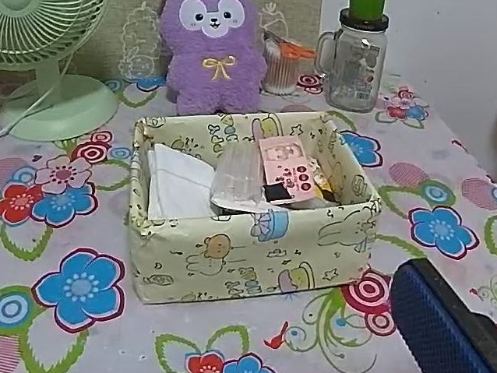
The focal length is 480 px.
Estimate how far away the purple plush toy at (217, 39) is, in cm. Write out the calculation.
Physical span ≈ 12.9 cm
Opposite edges: (167, 46), (257, 34)
Apparent span = √((257 - 167)² + (46 - 34)²) = 91 px
Depth = focal length × physical span / apparent span = 480 × 12.9 / 91 = 68.0 cm
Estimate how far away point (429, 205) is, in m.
0.495
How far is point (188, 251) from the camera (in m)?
0.344
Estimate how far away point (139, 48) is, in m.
0.770
